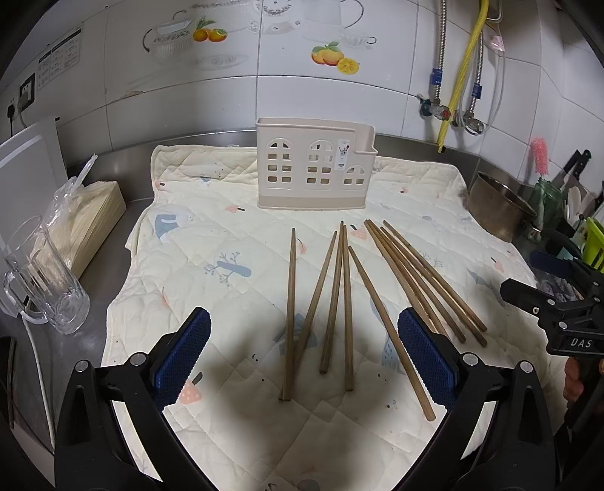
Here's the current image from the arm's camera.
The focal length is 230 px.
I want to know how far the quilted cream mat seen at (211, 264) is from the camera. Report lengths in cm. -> 27.3 cm
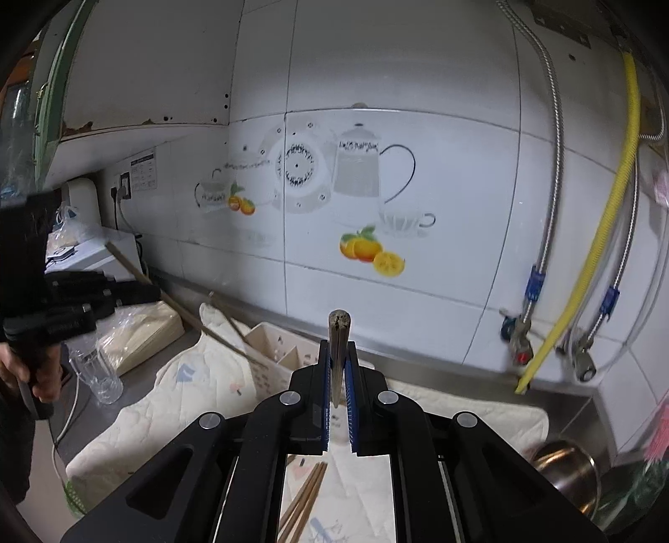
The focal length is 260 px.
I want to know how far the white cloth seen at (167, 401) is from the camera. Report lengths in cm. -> 38.1 cm
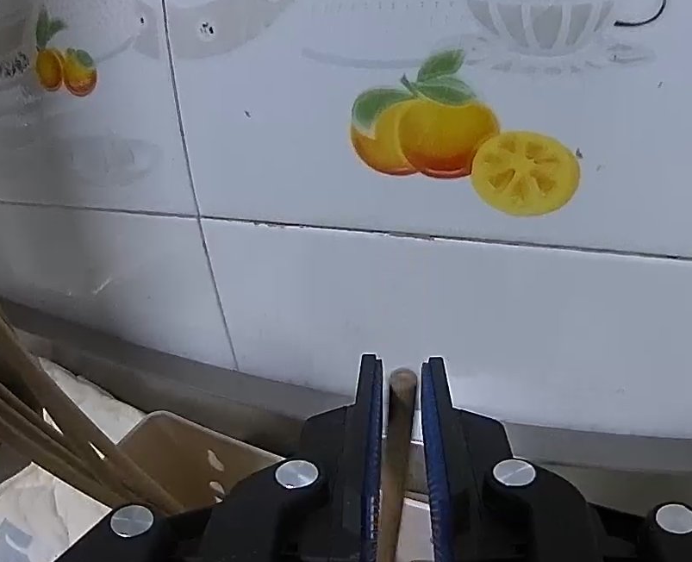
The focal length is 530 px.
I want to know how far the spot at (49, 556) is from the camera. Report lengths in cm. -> 32.3 cm
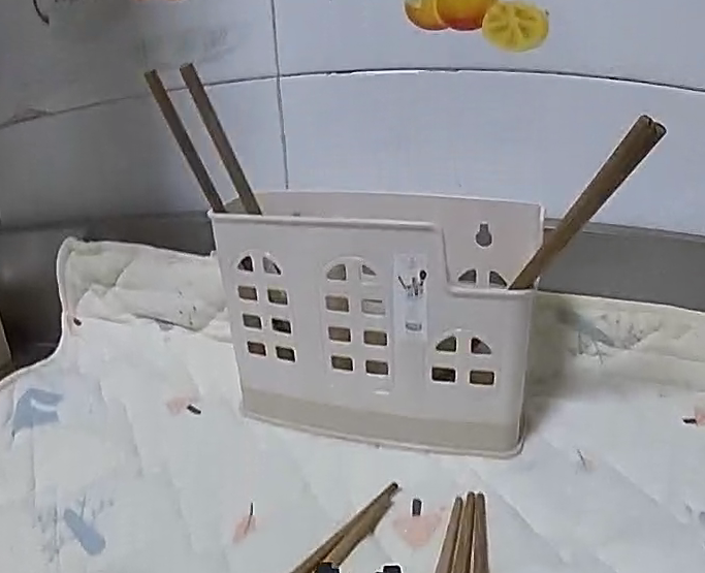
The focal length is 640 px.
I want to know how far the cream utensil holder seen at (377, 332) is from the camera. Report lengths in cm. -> 36.3 cm
